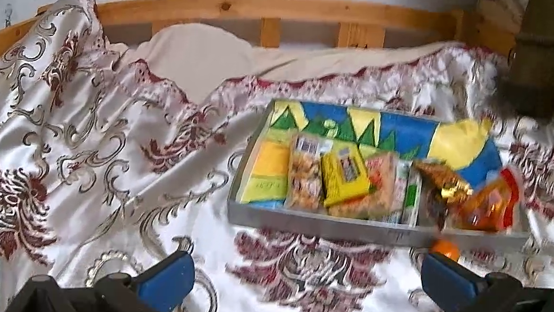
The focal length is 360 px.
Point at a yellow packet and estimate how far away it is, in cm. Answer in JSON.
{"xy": [347, 180], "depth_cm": 40.4}
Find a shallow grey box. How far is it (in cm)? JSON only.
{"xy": [325, 226], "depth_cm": 37.6}
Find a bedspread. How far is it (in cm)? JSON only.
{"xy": [72, 163], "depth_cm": 42.6}
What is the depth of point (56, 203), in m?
0.350
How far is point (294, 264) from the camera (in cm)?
35.8
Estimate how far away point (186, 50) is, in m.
0.691
